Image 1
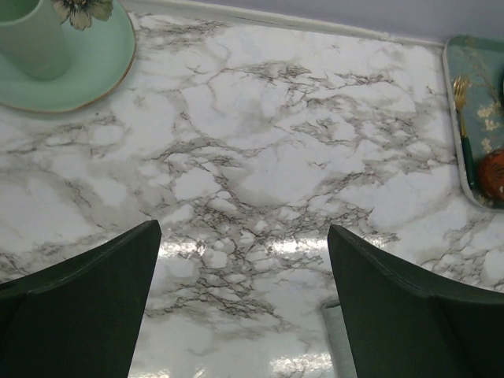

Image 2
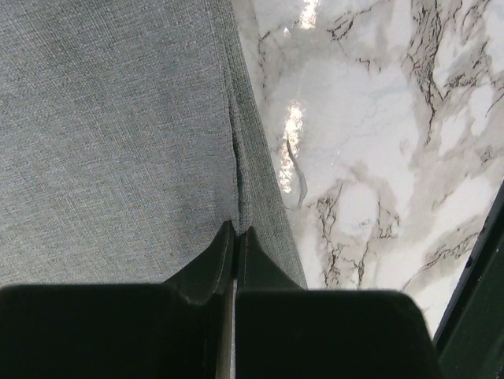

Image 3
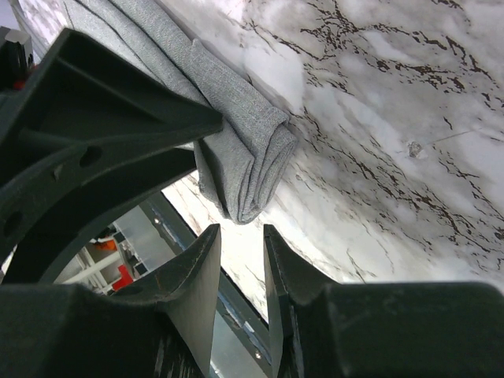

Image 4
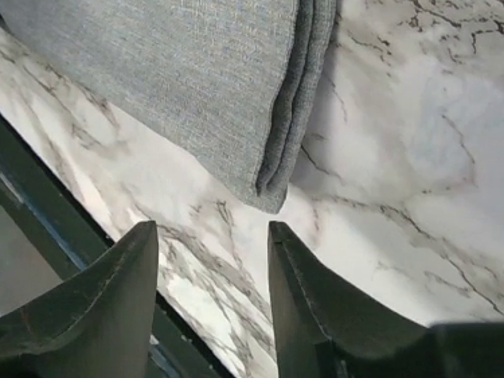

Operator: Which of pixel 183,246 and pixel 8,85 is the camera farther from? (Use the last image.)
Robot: The more distant is pixel 8,85.
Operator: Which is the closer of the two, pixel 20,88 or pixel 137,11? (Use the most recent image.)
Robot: Pixel 137,11 is in front.
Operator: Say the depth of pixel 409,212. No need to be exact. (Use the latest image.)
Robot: Depth: 18 cm.
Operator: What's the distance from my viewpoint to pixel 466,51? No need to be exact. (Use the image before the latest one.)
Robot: I'd estimate 9 cm.
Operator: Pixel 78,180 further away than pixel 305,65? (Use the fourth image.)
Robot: yep
